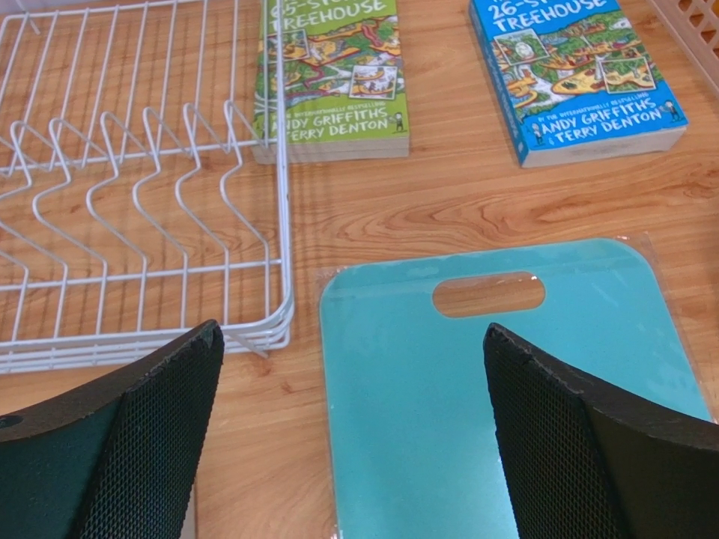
depth of the teal cutting board seen at (413,400): 33.1 cm
camera-nearest of the surface at (610,481) and the surface at (395,266): The surface at (610,481)
distance the surface at (610,481) to the teal cutting board seen at (413,400): 26.2 cm
distance from the surface at (358,181) to the surface at (78,378): 26.0 cm
